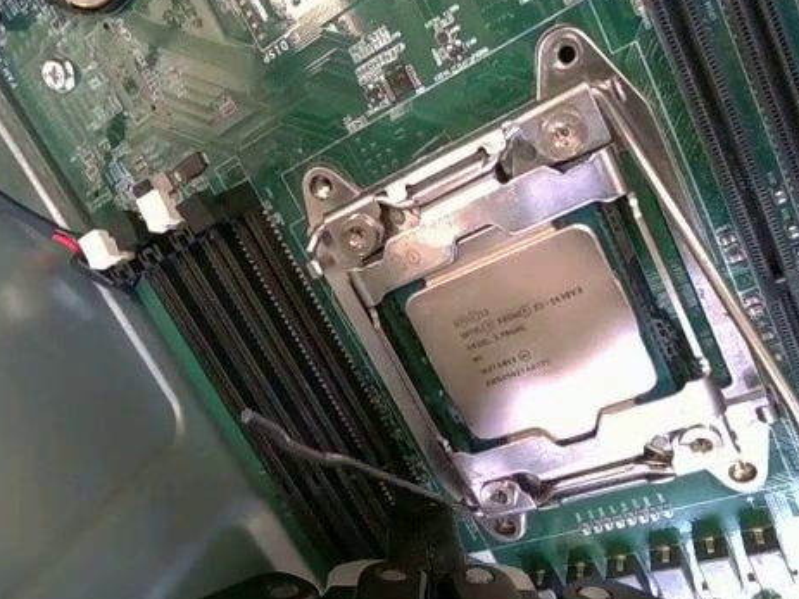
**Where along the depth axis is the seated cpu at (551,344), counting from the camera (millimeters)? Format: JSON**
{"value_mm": 141}

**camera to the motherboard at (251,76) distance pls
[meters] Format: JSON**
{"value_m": 0.147}

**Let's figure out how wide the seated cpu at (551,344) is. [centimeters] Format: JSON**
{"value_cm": 4.4}

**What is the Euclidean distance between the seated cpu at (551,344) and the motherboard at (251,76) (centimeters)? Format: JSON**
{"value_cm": 8.6}

